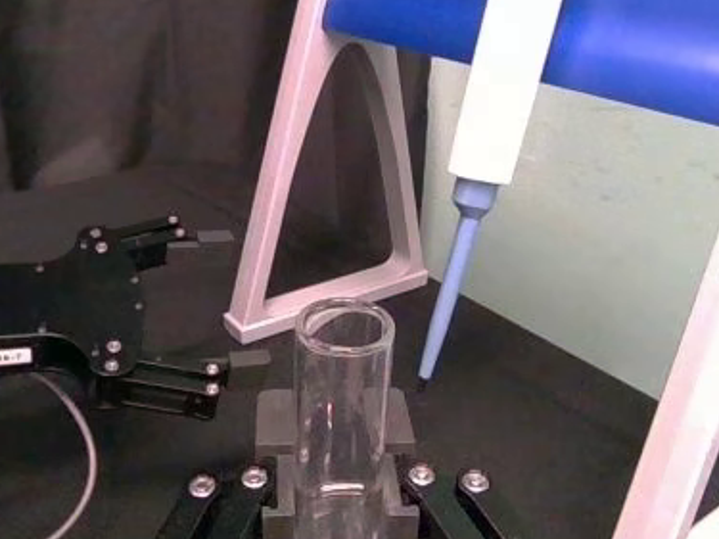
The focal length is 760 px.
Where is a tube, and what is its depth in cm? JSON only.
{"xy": [344, 334], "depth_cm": 14.5}
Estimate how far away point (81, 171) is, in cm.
80.2
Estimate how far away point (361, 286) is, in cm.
57.0
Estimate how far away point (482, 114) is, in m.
0.320
